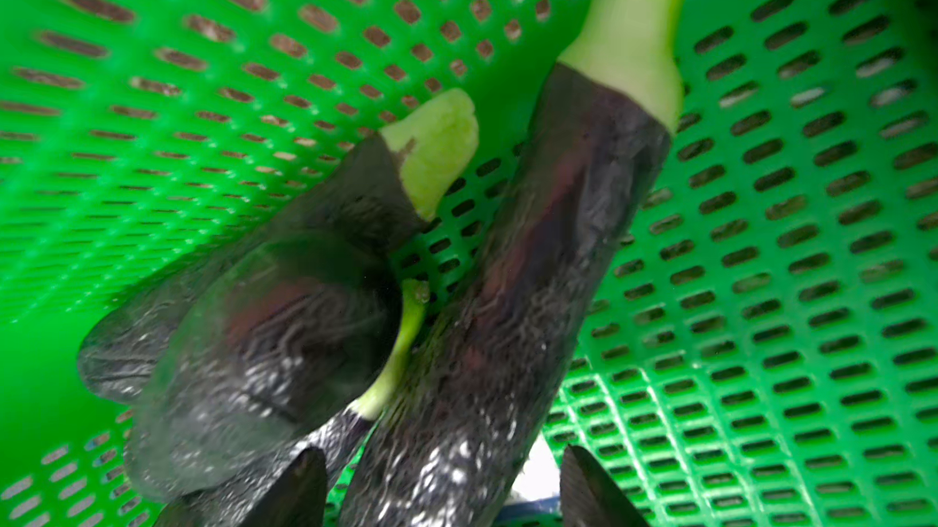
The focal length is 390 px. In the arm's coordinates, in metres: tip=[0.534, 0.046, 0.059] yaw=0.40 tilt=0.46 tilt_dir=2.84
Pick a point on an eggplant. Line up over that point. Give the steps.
Eggplant: at (549, 248)
Spot straight below the gripper: (441, 464)
Gap right in the picture ≈ 0.022 m
Gap up in the picture ≈ 0.052 m
Picture right, in the arm's axes = (cos(yaw), sin(yaw)) = (cos(0.40), sin(0.40)) = (0.921, 0.389)
Picture up, in the arm's axes = (-sin(yaw), cos(yaw)) = (-0.389, 0.921)
Move = gap right × picture right + gap up × picture up = 0.022 × (0.921, 0.389) + 0.052 × (-0.389, 0.921) = (0.000, 0.056) m
Goal = tip + move = (0.534, 0.046) + (0.000, 0.056) = (0.534, 0.102) m
Length of the move = √(0.000² + 0.056²) = 0.056 m
Lined up before the move (within 0.02 m)? 0.056 ≥ 0.02, so no
